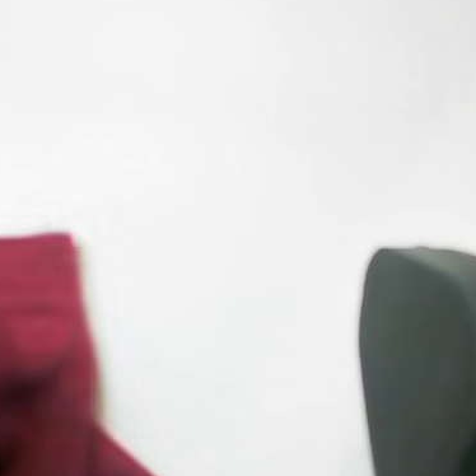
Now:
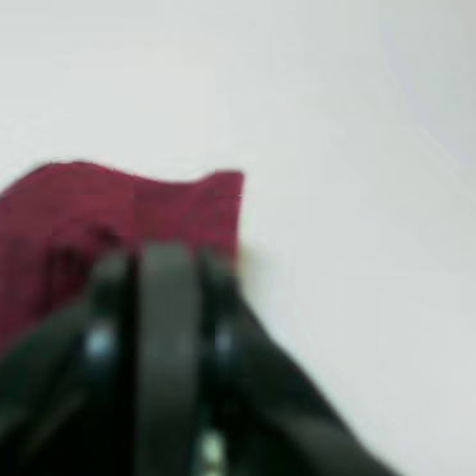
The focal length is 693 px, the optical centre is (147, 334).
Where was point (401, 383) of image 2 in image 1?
[249, 352]
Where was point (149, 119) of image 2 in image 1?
out of view
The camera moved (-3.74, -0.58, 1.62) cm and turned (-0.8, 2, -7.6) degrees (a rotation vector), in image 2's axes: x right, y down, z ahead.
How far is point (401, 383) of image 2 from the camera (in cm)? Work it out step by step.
Same point in image 1: (249, 352)
Lens distortion: small
With the camera's turn undone = (249, 352) rotated by (0.8, -2, 7.6) degrees = (222, 354)
Shift in x = 222 - 401 = -179 px
Pixels from centre = 222 - 147 = 75 px
Depth = (focal length * move right - pixels from centre * move ahead) / shift = (693 * (-3.74) - 75 * 1.62) / (-179) = (-2591.82 - 121.5) / (-179) = -2713.32 / (-179) = 15.2 cm
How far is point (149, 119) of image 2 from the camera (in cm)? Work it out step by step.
Same point in image 1: out of view, so can't triangulate
Estimated depth ~ 14.4 cm
